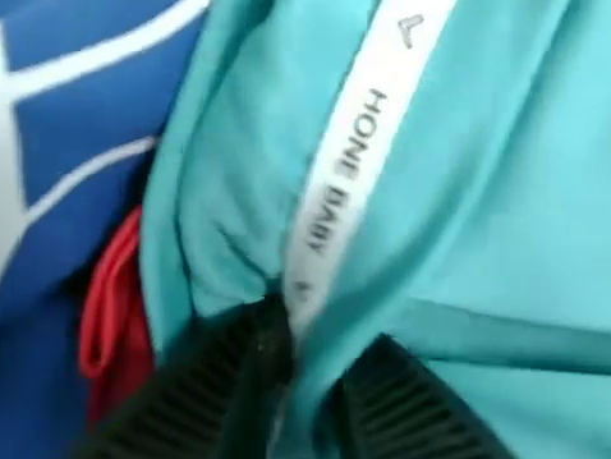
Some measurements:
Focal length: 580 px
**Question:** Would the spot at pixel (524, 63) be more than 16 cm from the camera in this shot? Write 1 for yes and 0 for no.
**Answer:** 0

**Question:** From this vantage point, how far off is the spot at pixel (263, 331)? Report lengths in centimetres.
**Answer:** 11

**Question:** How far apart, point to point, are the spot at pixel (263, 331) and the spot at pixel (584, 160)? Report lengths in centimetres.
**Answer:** 7

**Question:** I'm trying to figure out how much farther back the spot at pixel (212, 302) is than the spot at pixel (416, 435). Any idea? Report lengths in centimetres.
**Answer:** 3

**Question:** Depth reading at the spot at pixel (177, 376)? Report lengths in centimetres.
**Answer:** 10

